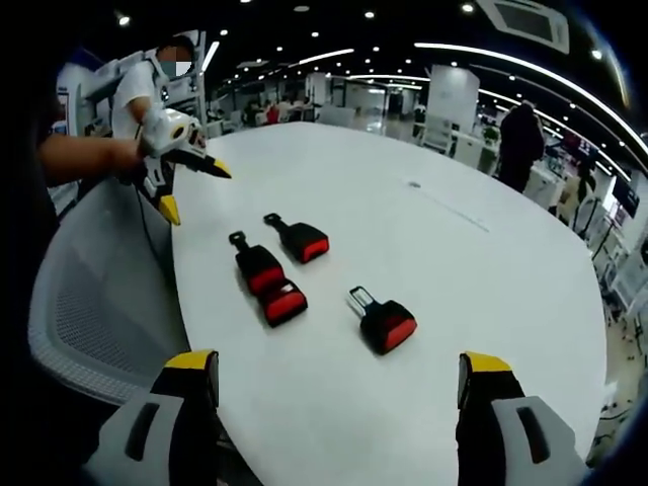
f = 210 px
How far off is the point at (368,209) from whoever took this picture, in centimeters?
45 cm
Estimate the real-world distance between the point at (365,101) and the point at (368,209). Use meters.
5.61 m
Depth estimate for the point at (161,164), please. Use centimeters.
24 cm
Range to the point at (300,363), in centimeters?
20 cm
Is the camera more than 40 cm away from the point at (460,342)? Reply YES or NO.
NO
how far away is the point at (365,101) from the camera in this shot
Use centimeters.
454 cm
